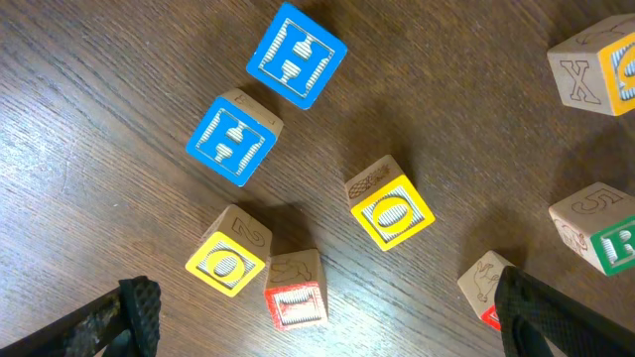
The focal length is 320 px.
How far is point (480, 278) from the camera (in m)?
0.189
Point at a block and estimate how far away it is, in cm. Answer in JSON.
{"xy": [301, 53], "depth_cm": 12.5}
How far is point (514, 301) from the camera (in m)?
0.079
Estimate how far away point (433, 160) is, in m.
0.173
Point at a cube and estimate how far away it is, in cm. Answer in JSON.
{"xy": [228, 261], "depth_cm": 16.1}
